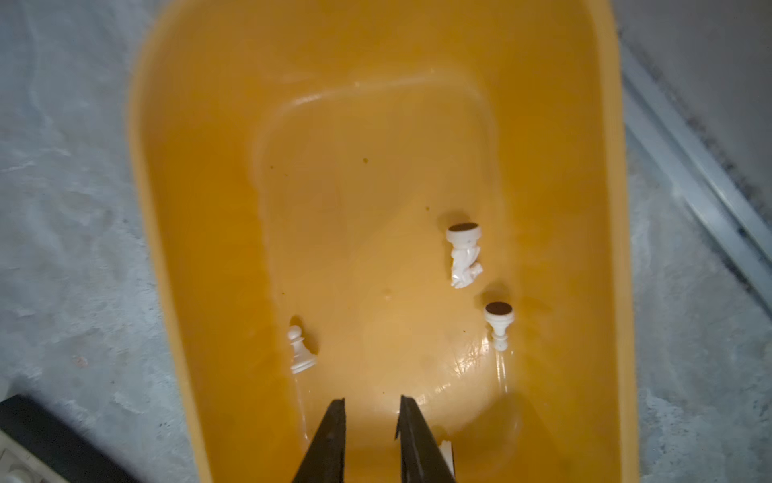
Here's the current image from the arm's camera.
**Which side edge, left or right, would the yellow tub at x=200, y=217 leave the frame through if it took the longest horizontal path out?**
right

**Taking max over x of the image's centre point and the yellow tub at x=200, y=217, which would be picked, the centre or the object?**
the centre

